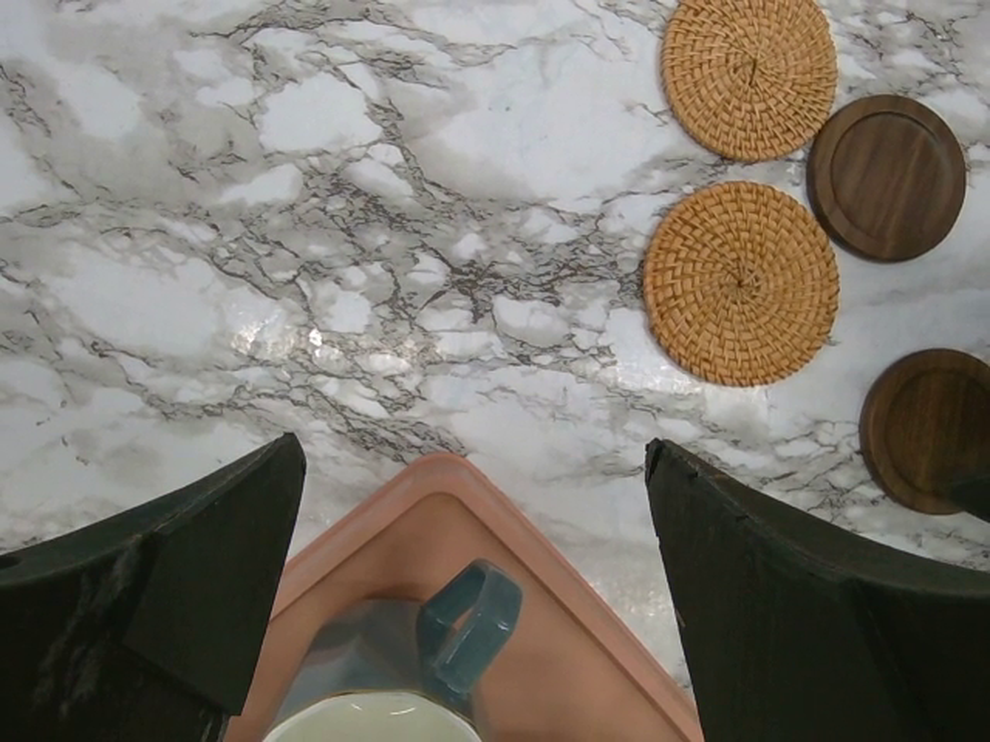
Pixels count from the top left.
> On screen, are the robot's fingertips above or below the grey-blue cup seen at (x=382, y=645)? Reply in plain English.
The robot's fingertips appear above the grey-blue cup seen at (x=382, y=645) in the picture.
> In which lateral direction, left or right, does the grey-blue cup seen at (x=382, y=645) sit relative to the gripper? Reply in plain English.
Relative to the end effector, the grey-blue cup seen at (x=382, y=645) falls on the left.
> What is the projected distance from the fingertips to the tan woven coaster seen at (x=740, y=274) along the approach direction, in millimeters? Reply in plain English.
Depth-wise, along the approach, the tan woven coaster seen at (x=740, y=274) lies in front of the fingers by 162 millimeters.
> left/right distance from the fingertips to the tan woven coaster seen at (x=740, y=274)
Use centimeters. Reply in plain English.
I need to move sideways to line up with the tan woven coaster seen at (x=740, y=274), and the move is 13.2 centimeters to the right.
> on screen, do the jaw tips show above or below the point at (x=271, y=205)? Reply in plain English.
The jaw tips appear below the point at (x=271, y=205) in the picture.
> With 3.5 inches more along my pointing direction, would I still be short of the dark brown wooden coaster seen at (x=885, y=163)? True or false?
True
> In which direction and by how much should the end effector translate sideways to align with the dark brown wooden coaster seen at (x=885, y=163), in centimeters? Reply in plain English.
The off-center distance of the dark brown wooden coaster seen at (x=885, y=163) from the gripper centerline is 21.5 centimeters to the right.
